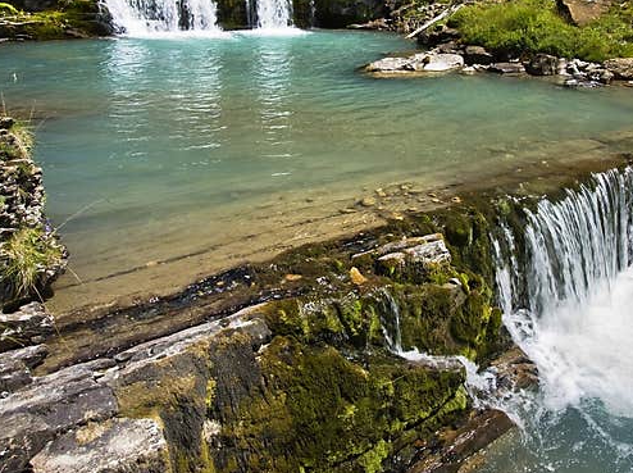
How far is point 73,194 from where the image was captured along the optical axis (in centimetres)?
734

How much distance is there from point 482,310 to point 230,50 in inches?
697

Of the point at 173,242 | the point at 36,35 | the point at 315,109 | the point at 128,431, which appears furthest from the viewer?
the point at 36,35

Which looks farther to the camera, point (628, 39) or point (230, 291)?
point (628, 39)

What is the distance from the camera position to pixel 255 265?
17.1ft

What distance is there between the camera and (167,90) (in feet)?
45.1

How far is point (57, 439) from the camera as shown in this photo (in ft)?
11.1

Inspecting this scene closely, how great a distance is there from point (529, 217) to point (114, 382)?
4.94 metres

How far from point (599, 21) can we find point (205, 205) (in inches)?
635

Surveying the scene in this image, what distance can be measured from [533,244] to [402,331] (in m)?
2.40

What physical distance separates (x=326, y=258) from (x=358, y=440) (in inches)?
64.5

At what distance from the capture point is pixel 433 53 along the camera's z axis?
16652 millimetres

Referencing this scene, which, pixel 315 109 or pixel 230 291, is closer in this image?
pixel 230 291

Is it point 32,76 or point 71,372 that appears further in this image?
point 32,76

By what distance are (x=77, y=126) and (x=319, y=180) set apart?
571 centimetres

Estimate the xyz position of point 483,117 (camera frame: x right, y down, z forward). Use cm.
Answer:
(367, -261, 1074)

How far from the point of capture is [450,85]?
1384cm

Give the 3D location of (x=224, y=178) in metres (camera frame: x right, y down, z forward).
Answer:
(-1.25, -0.86, 7.66)

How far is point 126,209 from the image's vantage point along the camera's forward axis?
6783mm

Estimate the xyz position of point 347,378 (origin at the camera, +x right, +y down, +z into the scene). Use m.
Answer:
(0.31, 1.19, 4.70)

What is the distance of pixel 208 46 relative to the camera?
2136 cm

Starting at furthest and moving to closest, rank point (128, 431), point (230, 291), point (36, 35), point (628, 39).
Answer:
point (36, 35), point (628, 39), point (230, 291), point (128, 431)

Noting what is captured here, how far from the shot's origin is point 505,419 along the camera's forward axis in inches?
214
